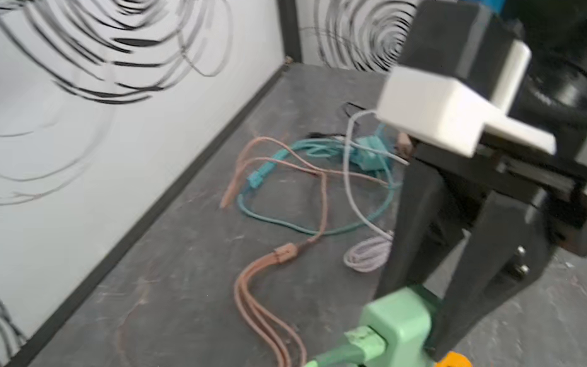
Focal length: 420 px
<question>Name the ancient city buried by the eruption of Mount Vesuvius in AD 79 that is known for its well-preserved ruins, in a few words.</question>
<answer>Pompeii.</answer>
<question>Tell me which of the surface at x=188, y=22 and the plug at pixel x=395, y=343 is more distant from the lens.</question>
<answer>The surface at x=188, y=22.</answer>
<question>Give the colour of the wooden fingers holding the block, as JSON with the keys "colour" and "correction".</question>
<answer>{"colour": "black", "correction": "The fingers don't look wooden; they look like smooth black plastic or metal."}</answer>
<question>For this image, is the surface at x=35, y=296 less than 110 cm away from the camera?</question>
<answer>Yes.</answer>
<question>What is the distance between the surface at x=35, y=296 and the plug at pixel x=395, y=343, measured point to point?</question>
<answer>Around 43.2 cm.</answer>
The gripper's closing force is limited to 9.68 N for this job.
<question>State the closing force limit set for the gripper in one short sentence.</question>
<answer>The closing force limit is 9.68 N.</answer>
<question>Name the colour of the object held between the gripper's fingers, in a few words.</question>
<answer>Light green.</answer>
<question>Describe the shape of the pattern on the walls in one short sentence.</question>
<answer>The pattern is made of curved, roughly concentric rings.</answer>
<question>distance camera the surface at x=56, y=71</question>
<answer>Around 46.4 cm.</answer>
